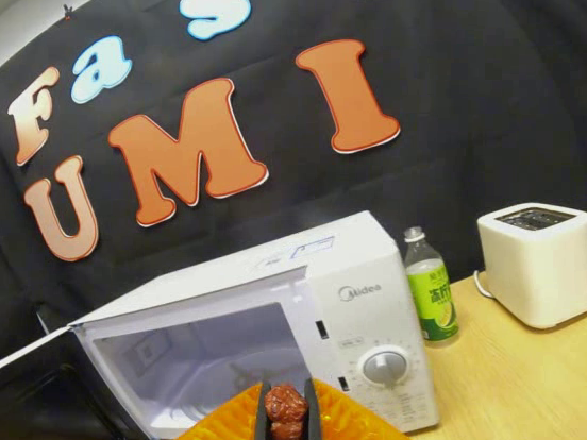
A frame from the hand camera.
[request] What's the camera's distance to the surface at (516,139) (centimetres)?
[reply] 62.8 centimetres
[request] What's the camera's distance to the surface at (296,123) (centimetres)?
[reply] 69.2 centimetres
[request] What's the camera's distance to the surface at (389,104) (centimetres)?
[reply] 66.3 centimetres
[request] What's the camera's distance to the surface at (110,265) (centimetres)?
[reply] 79.8 centimetres
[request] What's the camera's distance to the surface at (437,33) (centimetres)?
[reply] 61.9 centimetres
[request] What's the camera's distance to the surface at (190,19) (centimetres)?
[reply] 68.4 centimetres
